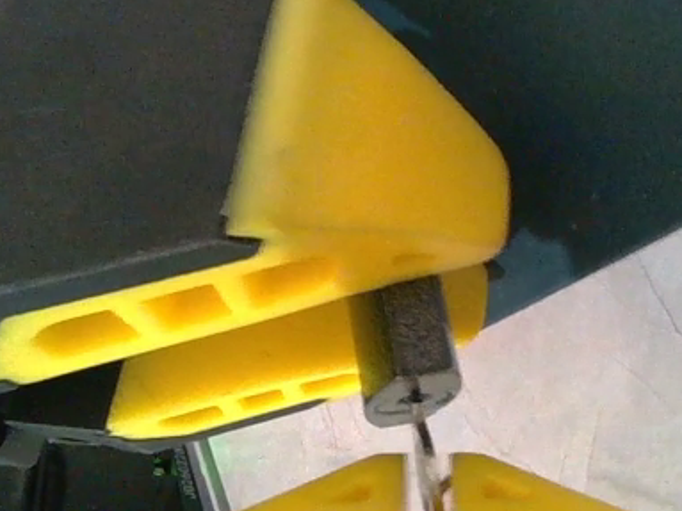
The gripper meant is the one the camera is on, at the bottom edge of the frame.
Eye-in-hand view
what's the in-plane offset to the padlock at (x=414, y=351) from the tool tip's line
left 0.1 cm, up 1.8 cm
Report the depth value at the padlock at (x=414, y=351).
approximately 9.0 cm
